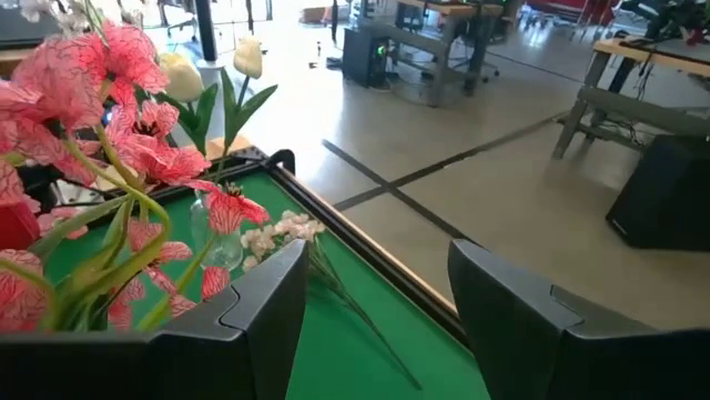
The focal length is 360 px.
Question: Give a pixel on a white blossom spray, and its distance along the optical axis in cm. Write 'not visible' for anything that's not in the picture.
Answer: column 286, row 230, 57 centimeters

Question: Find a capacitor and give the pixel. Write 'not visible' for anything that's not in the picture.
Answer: not visible

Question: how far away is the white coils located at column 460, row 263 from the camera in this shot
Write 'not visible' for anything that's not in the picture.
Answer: not visible

